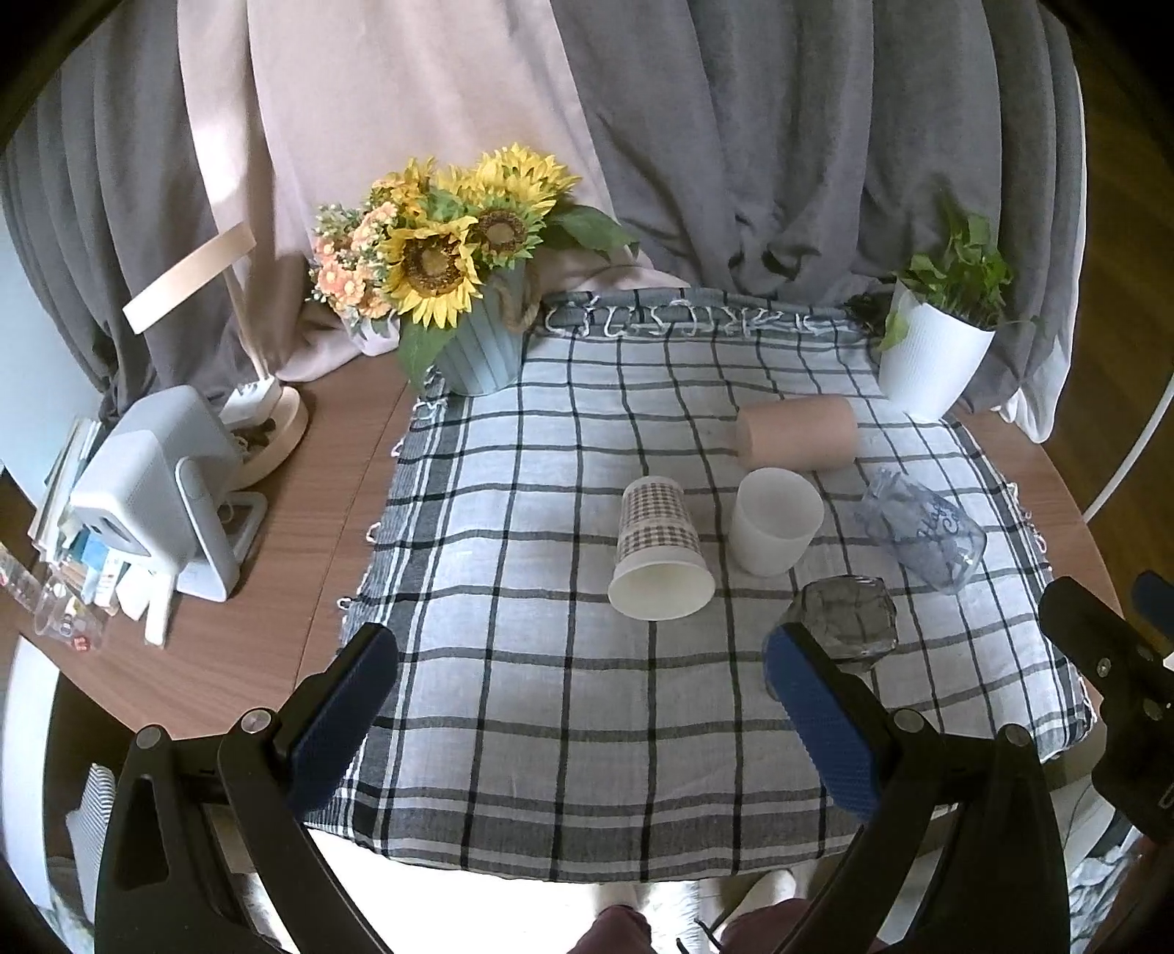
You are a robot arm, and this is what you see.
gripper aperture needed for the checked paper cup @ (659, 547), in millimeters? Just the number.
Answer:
59
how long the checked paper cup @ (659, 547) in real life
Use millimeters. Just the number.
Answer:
104
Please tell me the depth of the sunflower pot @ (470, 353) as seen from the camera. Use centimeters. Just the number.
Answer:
45.3
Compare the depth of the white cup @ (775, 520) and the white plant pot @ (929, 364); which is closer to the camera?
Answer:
white cup
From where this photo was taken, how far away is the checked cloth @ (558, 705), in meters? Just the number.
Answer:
0.287
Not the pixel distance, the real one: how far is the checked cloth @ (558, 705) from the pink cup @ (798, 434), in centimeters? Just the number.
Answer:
29.9
